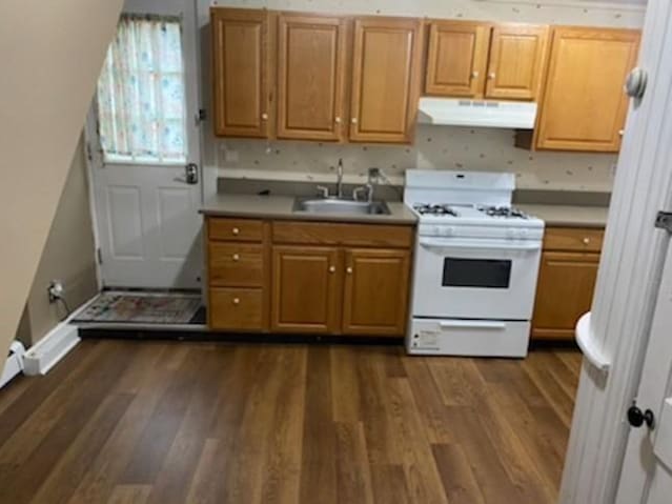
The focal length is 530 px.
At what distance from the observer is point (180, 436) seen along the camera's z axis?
8.57ft

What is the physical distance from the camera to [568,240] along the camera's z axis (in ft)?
11.4

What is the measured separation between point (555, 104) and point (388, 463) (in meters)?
2.57

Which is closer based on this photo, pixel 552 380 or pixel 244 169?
pixel 552 380

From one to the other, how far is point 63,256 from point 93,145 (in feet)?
2.99

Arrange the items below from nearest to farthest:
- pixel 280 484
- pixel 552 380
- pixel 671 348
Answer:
pixel 671 348 < pixel 280 484 < pixel 552 380

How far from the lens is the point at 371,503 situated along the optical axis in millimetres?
2217

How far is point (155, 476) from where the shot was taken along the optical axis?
233 cm

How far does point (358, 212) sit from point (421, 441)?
1.75m

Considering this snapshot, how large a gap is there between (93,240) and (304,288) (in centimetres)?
180

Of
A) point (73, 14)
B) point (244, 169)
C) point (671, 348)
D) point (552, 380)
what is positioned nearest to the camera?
point (671, 348)

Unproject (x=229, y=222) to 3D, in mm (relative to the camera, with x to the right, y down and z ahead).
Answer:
(-685, -190, 3396)

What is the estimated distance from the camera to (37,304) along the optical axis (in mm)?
3242

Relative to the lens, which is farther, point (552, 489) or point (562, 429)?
point (562, 429)

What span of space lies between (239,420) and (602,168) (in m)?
3.22

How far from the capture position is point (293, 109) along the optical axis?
352 cm

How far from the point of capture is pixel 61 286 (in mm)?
3551

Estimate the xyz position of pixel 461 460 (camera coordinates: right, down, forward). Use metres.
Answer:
(0.60, 1.00, 2.53)

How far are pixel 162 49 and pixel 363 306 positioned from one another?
2.36 meters

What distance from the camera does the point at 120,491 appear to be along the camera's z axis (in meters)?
2.22

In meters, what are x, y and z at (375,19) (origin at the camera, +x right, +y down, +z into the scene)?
(0.26, -1.49, 3.37)

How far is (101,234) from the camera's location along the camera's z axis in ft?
13.6

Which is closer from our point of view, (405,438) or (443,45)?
(405,438)
